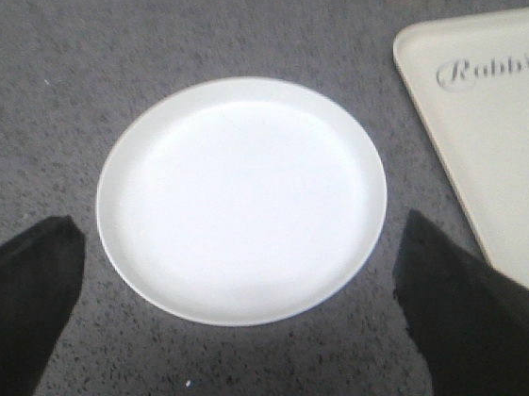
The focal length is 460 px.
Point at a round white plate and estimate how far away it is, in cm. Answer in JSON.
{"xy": [241, 202], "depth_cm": 31.7}
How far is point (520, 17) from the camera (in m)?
0.390
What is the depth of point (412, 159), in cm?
32.8
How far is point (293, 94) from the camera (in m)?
0.352
